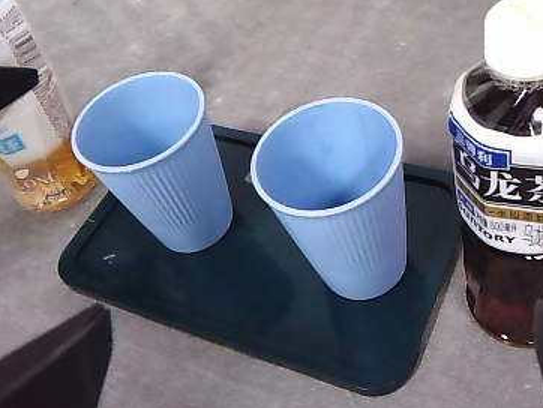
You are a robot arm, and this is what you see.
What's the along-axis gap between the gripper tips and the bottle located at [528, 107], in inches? 5.6 inches
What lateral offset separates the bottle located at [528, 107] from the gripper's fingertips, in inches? right by 3.0 inches
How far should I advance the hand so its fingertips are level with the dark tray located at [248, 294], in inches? 10.6 inches
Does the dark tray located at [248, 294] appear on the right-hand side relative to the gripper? no
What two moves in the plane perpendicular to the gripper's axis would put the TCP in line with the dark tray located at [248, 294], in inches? left by 1.9 inches / down by 6.5 inches
